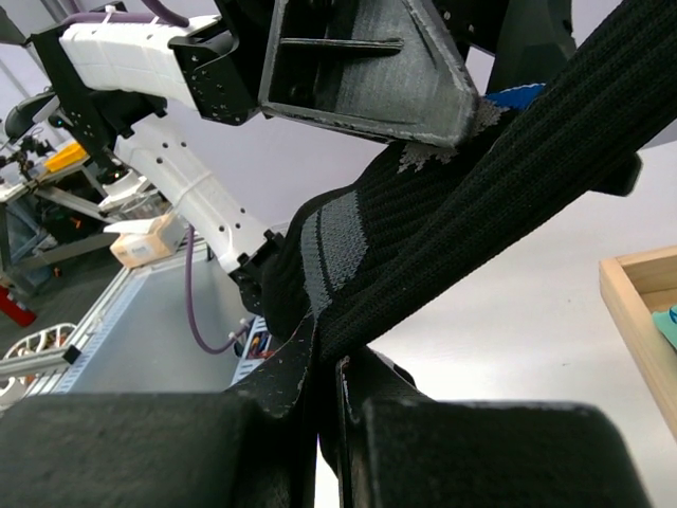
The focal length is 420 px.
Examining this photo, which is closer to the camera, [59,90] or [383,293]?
[383,293]

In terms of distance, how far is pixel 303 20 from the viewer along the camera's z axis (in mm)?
138

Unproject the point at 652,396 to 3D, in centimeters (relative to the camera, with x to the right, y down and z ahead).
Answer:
(27.2, 12.0, 35.5)

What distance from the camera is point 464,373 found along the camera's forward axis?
0.443m

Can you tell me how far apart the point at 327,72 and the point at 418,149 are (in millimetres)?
49

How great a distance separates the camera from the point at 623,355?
0.392 m

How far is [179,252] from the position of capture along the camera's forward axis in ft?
3.159

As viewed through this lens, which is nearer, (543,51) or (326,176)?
(543,51)

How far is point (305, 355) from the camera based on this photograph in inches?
3.85

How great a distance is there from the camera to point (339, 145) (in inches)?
29.46

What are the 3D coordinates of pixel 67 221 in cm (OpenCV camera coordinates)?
(-220.1, -29.0, 333.0)

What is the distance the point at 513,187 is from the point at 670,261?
0.425m

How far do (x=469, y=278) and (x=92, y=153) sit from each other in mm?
485

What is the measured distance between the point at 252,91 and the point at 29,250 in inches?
158.36

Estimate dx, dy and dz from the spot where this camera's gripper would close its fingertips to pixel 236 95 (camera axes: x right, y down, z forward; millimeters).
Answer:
(-64, -127, 124)

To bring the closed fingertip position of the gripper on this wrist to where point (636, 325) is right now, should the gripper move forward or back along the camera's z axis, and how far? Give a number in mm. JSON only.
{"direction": "forward", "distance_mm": 211}

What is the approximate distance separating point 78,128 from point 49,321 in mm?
3028

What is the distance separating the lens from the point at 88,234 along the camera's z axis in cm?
339.4

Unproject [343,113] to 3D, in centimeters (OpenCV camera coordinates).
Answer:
(0.2, -4.5, 12.9)

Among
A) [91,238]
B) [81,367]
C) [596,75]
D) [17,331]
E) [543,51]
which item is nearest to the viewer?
[596,75]

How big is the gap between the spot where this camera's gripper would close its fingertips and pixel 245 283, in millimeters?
372

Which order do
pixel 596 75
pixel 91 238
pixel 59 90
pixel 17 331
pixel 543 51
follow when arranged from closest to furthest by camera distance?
pixel 596 75
pixel 543 51
pixel 59 90
pixel 17 331
pixel 91 238

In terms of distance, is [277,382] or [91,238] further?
[91,238]

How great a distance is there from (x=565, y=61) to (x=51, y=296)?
3.838m

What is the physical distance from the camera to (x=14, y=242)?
3326 millimetres

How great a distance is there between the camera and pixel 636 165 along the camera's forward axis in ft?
0.429

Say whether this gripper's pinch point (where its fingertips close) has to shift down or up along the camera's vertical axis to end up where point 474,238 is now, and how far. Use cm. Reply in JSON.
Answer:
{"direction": "up", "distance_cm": 2.4}
